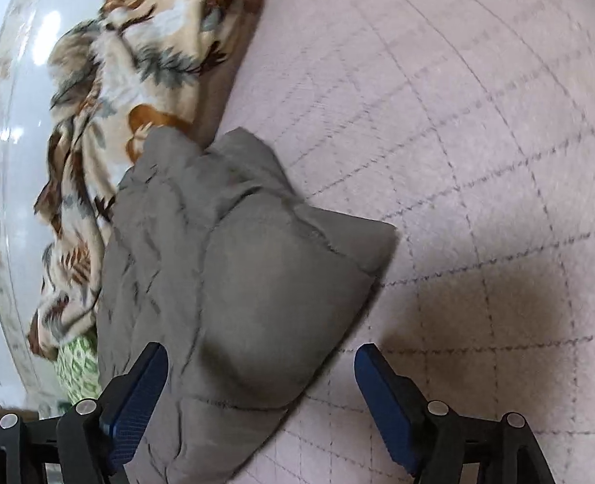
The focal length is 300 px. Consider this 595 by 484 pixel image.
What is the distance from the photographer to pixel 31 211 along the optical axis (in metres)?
0.587

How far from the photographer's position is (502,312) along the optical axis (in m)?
0.092

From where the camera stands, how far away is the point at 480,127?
105mm

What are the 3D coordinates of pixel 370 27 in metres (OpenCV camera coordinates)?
(0.056, -0.149, 0.164)

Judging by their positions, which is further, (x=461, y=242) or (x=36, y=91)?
(x=36, y=91)

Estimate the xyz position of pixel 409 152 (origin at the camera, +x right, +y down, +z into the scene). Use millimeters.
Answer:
(58, -46, 139)

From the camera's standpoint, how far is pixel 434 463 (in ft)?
0.160

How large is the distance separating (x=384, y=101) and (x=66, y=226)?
64.6cm

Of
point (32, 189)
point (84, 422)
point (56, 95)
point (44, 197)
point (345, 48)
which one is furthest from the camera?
point (32, 189)

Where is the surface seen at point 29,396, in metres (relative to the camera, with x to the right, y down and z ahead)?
(-1.246, 0.711, 0.820)

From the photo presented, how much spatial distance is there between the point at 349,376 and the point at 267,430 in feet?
0.237

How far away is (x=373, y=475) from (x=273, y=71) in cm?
35.1

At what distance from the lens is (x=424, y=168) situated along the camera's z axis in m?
0.131

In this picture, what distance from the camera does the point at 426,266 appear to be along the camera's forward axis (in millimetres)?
126

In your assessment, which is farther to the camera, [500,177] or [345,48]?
[345,48]

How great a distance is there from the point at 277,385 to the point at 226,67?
1.395 feet

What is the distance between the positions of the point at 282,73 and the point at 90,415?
0.299 meters

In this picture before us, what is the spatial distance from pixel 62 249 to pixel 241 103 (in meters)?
0.499

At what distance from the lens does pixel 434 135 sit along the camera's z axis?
12.6 cm

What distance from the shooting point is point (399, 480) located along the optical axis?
106mm

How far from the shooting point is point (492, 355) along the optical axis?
0.092 metres

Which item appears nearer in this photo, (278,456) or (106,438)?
(106,438)

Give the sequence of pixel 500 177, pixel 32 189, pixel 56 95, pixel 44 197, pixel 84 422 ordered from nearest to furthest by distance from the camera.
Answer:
pixel 84 422, pixel 500 177, pixel 56 95, pixel 44 197, pixel 32 189
